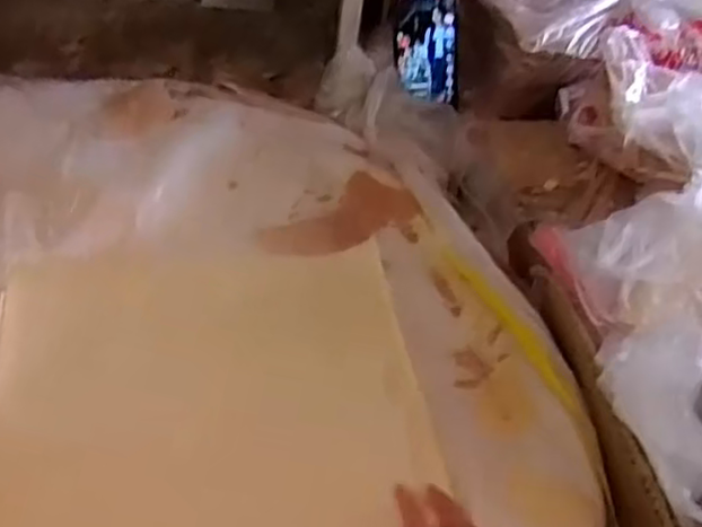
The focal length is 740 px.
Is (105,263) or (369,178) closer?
(105,263)

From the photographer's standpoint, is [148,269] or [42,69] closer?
[148,269]

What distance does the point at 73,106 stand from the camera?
833 millimetres

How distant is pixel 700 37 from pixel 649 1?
0.078m

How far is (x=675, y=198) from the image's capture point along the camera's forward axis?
614 millimetres

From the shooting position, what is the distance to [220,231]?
2.390ft

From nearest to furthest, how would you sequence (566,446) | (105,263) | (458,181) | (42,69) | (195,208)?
(566,446), (105,263), (195,208), (458,181), (42,69)

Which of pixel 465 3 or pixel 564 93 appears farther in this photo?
pixel 465 3

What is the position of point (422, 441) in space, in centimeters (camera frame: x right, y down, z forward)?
(5.4, 13.5, 55.2)

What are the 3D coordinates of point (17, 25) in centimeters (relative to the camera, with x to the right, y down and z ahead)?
(-49.1, -35.0, 108.6)

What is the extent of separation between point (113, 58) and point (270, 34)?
23.7 centimetres

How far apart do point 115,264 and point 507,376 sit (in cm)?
36.1

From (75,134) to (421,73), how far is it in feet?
1.337

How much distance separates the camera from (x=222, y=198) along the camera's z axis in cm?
76.9

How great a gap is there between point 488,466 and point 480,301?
0.191m

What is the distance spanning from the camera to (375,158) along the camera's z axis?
85.6 cm

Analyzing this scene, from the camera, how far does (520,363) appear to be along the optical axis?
0.647 metres

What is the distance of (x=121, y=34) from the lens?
3.621ft

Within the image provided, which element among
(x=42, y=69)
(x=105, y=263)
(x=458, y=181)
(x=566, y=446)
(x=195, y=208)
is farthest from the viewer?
(x=42, y=69)

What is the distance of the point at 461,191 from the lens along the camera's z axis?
2.794 ft

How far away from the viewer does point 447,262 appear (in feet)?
2.444

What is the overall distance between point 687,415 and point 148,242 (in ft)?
1.560

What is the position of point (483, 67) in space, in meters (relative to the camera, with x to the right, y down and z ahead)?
(0.170, -0.252, 0.972)
